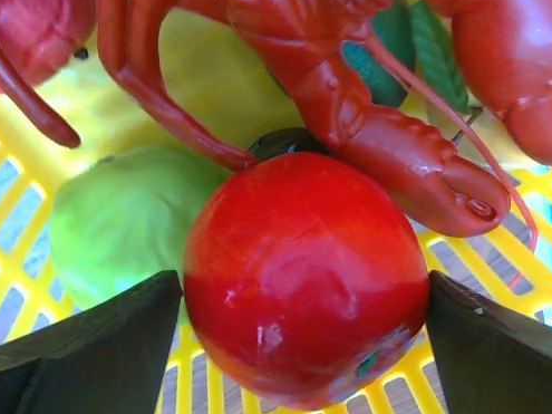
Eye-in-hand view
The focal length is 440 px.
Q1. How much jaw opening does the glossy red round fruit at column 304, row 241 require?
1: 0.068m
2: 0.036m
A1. 1: 0.068m

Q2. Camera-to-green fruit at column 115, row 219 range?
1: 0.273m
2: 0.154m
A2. 2: 0.154m

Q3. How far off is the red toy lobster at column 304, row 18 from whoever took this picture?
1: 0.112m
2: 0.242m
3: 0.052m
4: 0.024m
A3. 1: 0.112m

